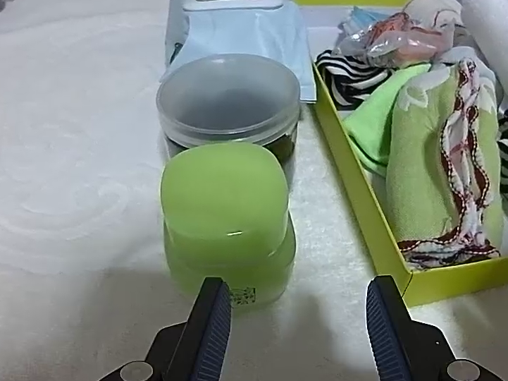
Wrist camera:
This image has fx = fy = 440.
The side of the image the yellow-green box seen at (420, 287) must move toward to reach the green jar is the left.
Sliding the yellow-green box seen at (420, 287) over to the green jar would move it in the image in this vertical direction: up.
